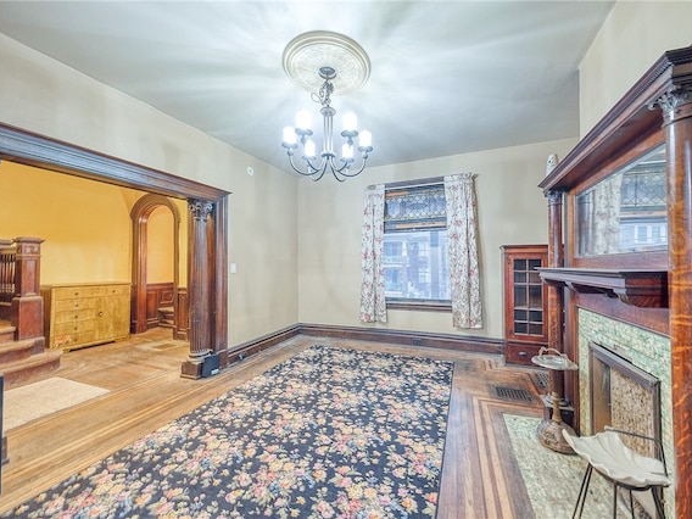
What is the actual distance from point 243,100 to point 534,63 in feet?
8.20

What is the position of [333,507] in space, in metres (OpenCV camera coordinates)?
(-0.06, 1.32, 1.61)

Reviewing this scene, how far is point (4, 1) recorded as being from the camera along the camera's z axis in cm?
190

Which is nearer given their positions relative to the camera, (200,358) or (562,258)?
(562,258)

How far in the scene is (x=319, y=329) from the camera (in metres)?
5.22

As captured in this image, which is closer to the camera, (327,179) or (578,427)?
(578,427)

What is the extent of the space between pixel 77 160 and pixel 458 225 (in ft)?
13.6

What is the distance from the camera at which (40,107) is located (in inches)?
92.7

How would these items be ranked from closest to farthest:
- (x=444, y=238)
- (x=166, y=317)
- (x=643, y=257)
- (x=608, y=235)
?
(x=643, y=257) < (x=608, y=235) < (x=444, y=238) < (x=166, y=317)

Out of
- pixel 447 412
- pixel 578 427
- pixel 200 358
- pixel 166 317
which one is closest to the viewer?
pixel 578 427

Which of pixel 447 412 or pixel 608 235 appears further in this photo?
pixel 447 412

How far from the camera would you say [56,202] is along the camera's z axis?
17.1 ft

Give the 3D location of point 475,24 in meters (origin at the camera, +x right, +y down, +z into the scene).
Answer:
(0.84, -1.51, 1.90)

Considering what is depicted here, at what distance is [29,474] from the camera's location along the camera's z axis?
1.99 m

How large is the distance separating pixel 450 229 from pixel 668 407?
3256 mm

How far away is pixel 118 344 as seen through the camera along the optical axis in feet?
16.8

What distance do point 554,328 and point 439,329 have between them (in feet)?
7.09

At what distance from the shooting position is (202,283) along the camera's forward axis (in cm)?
366

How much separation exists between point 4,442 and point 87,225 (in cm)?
456

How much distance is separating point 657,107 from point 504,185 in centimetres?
321

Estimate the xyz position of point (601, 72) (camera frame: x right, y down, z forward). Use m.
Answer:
(1.70, -1.24, 1.91)

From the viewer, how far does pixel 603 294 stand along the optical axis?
1.65 meters

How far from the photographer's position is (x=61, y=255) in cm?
531
